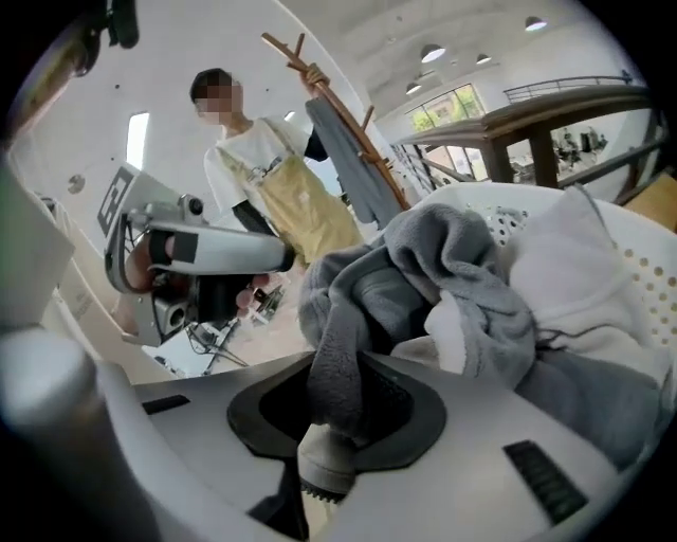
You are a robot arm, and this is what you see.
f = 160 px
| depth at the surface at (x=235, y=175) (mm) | 427 |
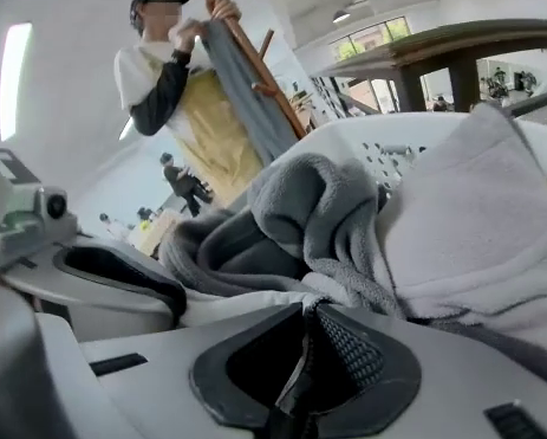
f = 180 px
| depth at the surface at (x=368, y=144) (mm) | 152 |
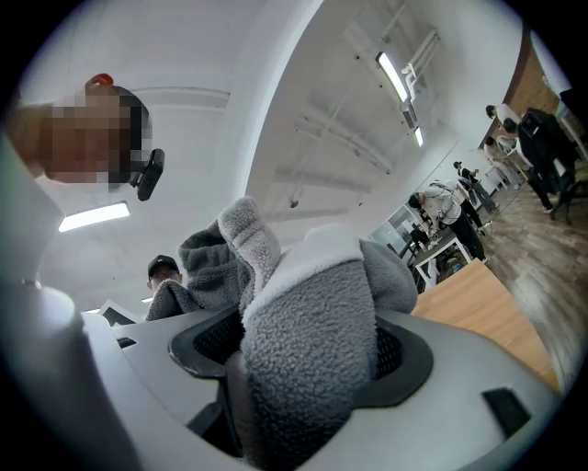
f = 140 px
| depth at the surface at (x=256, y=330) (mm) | 62 |
